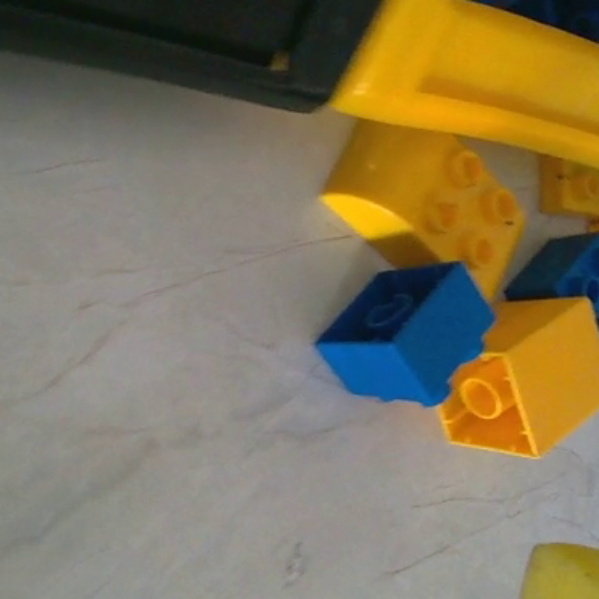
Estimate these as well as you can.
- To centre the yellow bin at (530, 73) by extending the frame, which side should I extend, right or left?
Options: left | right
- right
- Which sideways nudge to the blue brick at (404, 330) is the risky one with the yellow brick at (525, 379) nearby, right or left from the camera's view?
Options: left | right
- right
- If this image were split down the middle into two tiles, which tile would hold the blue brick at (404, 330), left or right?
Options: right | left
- right
